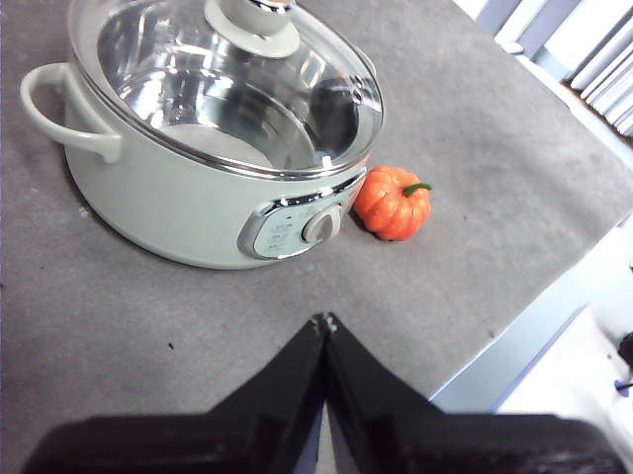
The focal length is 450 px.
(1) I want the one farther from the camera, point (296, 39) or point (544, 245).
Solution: point (544, 245)
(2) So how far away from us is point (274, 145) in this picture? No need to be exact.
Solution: 47 centimeters
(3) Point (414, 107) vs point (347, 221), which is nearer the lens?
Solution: point (347, 221)
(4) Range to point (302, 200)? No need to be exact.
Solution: 31 centimeters
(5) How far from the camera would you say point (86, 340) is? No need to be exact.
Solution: 33 centimeters
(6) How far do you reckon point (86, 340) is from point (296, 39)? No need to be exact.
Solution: 27 centimeters
